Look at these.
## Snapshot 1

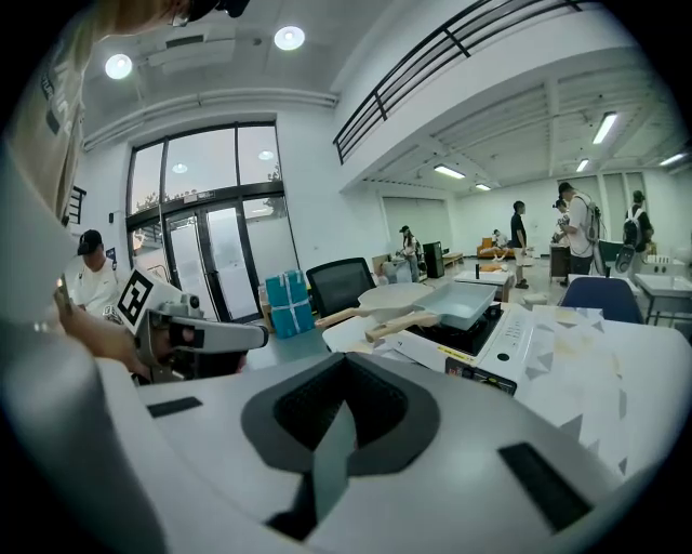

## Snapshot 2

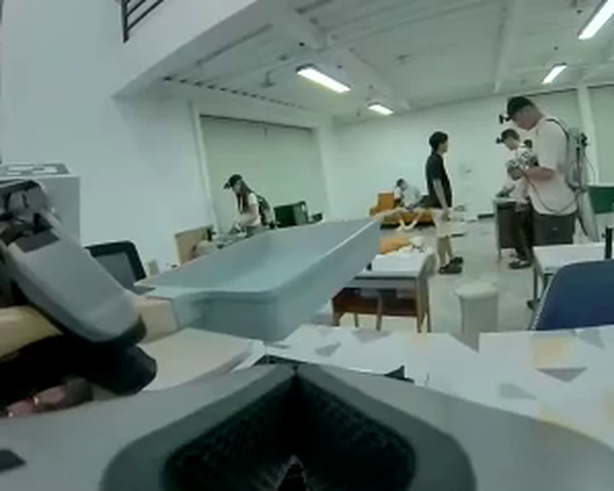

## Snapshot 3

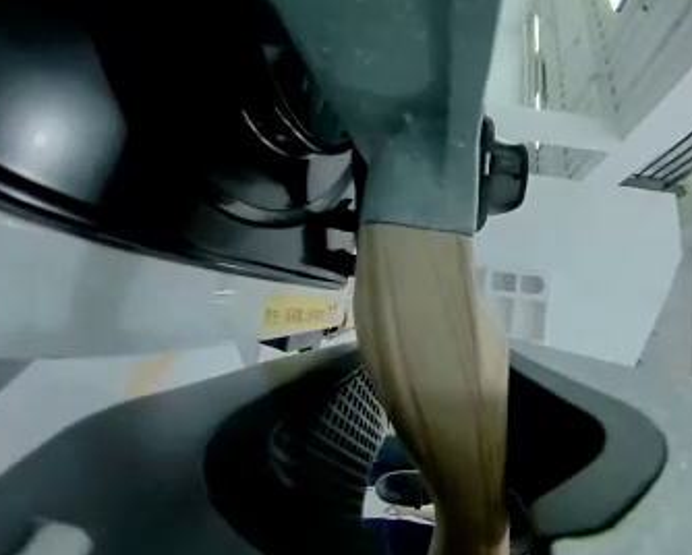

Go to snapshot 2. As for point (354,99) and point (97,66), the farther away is point (354,99).
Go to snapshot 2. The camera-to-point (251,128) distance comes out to 4.45 m.
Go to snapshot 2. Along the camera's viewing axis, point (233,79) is 3.53 m out.
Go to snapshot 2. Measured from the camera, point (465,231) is 4.81 m away.
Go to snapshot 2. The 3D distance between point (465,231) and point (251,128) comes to 3.82 m.
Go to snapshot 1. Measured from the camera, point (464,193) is 4.48 m away.
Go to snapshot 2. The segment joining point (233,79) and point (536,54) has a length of 4.19 m.
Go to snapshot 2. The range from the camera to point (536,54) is 3.23 m.
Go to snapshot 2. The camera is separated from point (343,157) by 5.62 m.
